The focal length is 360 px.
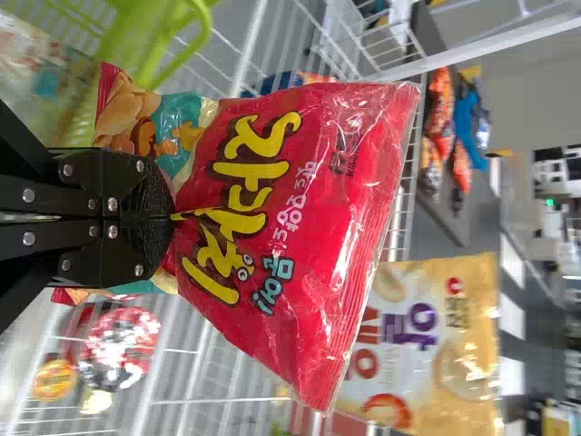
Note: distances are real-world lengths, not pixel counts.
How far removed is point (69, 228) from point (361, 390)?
0.33m

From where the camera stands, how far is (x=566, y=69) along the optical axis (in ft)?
5.47

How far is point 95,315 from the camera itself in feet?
1.95

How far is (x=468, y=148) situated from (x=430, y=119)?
1.358 feet

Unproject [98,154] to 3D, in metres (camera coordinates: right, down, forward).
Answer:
(-0.066, -0.021, 0.120)

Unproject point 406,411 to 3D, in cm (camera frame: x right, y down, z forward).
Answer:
(10.5, 18.5, 33.4)

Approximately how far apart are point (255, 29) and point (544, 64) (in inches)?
72.23

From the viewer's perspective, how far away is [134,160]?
0.14m

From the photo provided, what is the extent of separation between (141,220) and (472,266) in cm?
32.6

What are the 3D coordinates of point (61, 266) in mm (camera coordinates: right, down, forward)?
(-72, 16, 109)

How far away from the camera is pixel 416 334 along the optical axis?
1.133 ft

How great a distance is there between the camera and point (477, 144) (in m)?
1.58

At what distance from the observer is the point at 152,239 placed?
14.6 centimetres

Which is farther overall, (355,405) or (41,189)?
(355,405)

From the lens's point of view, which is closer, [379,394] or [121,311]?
[379,394]

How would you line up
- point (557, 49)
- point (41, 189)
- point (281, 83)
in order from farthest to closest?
point (557, 49) → point (281, 83) → point (41, 189)

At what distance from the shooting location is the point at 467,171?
1.53m

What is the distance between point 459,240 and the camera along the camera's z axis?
157.1 cm

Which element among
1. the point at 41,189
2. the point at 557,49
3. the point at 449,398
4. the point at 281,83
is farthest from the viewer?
the point at 557,49

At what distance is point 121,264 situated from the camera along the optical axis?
0.425 ft

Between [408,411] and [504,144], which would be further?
[504,144]

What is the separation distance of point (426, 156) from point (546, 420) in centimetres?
667.8

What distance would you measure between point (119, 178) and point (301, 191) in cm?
6.7
